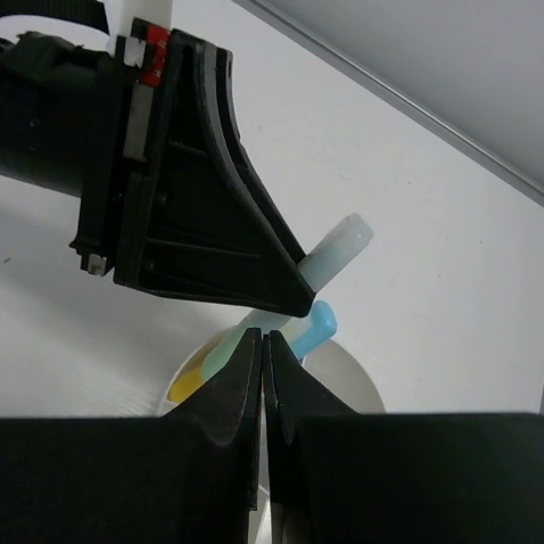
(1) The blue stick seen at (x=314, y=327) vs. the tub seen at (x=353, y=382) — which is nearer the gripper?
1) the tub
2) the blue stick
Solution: 2)
